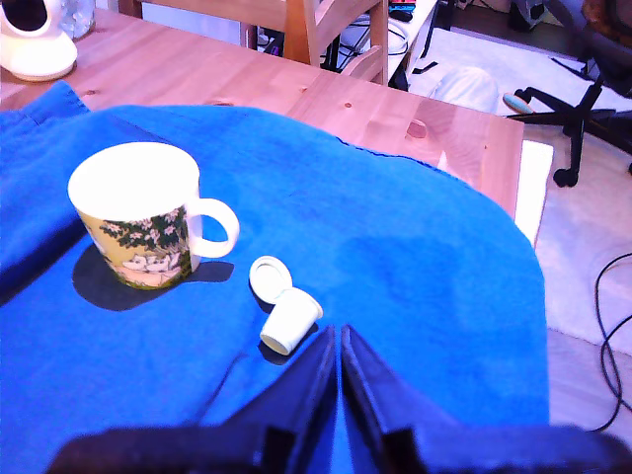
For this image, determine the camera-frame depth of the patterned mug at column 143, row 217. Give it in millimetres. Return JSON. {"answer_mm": 278}
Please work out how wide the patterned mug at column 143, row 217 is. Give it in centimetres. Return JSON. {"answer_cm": 7.9}
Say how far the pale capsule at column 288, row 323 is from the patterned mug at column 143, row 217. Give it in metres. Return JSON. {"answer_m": 0.115}
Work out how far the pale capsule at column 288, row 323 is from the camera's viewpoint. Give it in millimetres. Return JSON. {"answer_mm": 300}
